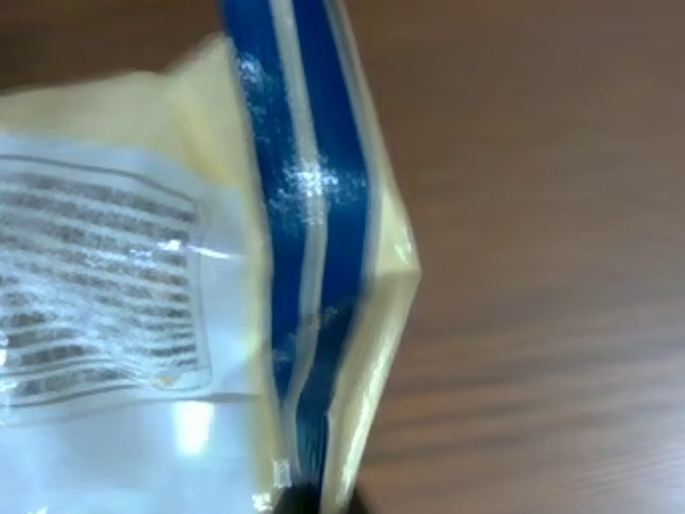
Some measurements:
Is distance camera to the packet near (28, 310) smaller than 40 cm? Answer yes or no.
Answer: yes
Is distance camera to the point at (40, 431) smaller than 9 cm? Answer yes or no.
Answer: no
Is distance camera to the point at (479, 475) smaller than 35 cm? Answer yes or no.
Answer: yes
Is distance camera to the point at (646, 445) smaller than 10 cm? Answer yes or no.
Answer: no
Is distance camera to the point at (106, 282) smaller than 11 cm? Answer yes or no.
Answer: no
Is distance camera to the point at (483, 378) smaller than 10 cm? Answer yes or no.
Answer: no
